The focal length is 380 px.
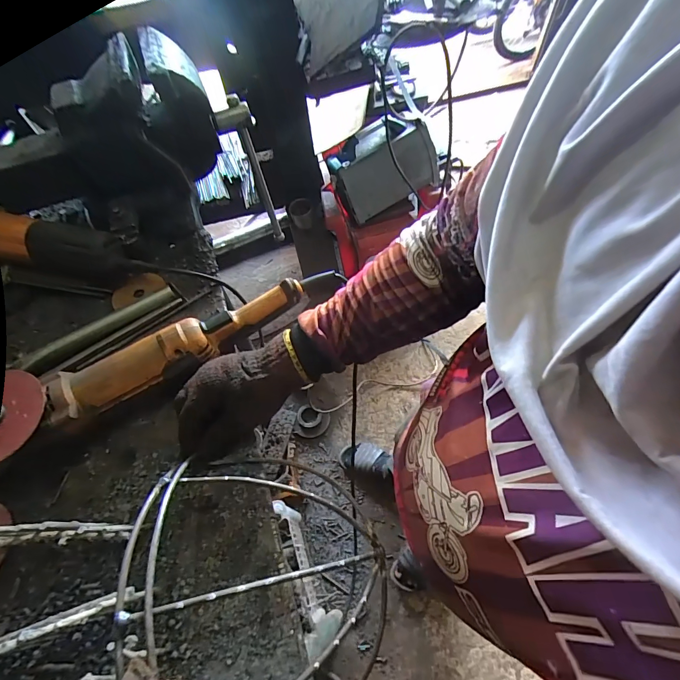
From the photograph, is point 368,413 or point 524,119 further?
point 368,413

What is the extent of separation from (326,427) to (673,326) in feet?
4.055

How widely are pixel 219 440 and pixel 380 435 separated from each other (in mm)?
964

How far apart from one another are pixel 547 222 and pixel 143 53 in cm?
53.2

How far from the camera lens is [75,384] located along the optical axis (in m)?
0.418

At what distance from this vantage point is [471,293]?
0.364 meters

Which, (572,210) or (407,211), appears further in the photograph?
(407,211)

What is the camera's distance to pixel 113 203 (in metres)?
0.541

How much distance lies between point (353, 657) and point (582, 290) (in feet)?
3.955

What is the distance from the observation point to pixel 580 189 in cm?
18.8

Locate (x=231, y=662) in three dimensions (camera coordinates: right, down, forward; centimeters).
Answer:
(-9.4, 27.9, 32.5)

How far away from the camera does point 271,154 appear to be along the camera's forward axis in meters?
1.340

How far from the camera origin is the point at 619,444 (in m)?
0.172

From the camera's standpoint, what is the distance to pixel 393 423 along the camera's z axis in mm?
1315

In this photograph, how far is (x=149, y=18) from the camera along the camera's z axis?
0.970m

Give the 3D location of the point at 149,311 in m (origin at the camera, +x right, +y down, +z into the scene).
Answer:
(-0.263, -0.040, 0.521)

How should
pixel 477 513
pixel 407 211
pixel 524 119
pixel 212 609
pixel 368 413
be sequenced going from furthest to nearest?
pixel 407 211 > pixel 368 413 > pixel 212 609 > pixel 477 513 > pixel 524 119

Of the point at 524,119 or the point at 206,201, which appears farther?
the point at 206,201

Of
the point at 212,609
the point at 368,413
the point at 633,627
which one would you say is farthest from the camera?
the point at 368,413

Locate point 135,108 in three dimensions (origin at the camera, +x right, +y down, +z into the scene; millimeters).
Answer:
(-265, -300, 487)

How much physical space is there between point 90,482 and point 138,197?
41.9 centimetres

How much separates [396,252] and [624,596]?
0.950ft

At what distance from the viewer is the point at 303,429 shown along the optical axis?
4.282ft
